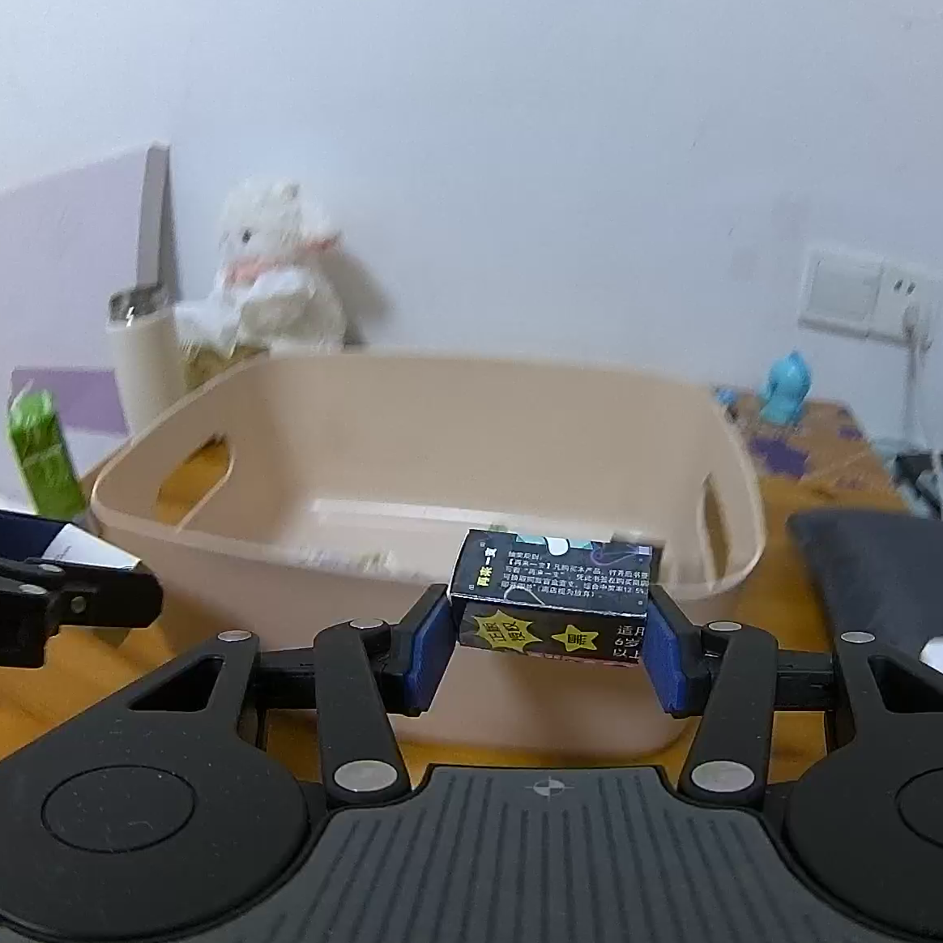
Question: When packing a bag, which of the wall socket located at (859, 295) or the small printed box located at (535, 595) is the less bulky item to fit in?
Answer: the small printed box

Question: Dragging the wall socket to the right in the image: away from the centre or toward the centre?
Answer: away from the centre

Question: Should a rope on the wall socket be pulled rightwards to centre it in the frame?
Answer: no

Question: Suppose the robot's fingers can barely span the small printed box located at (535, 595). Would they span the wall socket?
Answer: no

